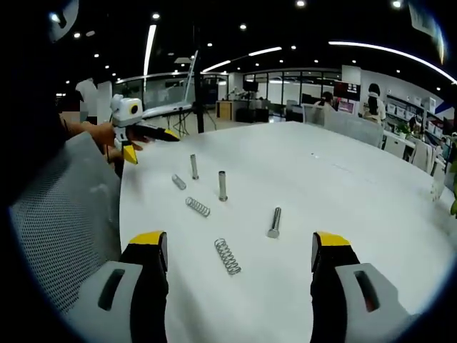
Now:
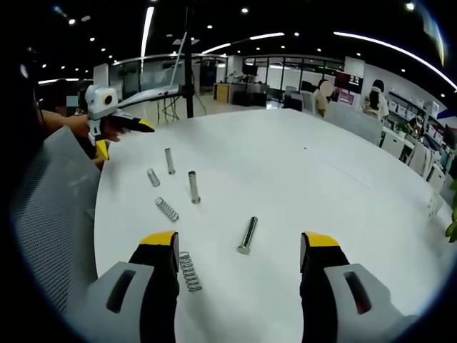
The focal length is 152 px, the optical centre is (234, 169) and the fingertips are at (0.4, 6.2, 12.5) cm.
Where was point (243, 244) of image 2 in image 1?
[272, 228]
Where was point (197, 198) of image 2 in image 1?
[224, 196]
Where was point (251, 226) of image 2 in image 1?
[276, 215]
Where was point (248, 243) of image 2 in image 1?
[277, 227]
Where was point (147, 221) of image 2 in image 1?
[178, 218]
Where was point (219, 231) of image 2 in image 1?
[248, 221]
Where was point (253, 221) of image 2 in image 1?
[277, 210]
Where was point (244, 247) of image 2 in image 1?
[274, 230]
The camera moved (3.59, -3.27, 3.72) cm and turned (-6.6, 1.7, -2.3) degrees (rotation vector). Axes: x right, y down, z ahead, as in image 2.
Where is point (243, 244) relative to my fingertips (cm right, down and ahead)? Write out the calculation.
Match in image 1: (272, 228)
Lens distortion: too large to triangulate
Depth by eye ≈ 18.2 cm
Right of the camera ≈ 1.2 cm
Down from the camera ≈ 9.9 cm
Offset = (right, down, depth) − fingertips = (1.2, 9.9, 18.2) − (0.4, 6.2, 12.5) = (0.8, 3.7, 5.7) cm
Would the fingertips close on that exact spot? no
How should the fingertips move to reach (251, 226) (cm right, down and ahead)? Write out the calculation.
Match in image 1: (276, 215)
Lens distortion: small
Without the rotation = (276, 215) rotated by (6.6, -1.7, 2.3) degrees = (269, 198)
Parallax in y = 198 − 226 = -28 px
Pixels from centre = 198 − 169 = 29 px
Depth = (focal length × move down − pixels from centre × move ahead) ÷ parallax = (152 × (-3.27) − 29 × 3.72) ÷ (-28) = (-497.04 − 107.88) ÷ (-28) = -604.92 ÷ (-28) = 21.6 cm
Right of the camera ≈ 2.6 cm
Down from the camera ≈ 8.5 cm
Offset = (right, down, depth) − fingertips = (2.6, 8.5, 21.6) − (0.4, 6.2, 12.5) = (2.2, 2.3, 9.1) cm
Would the fingertips close on that exact spot? no
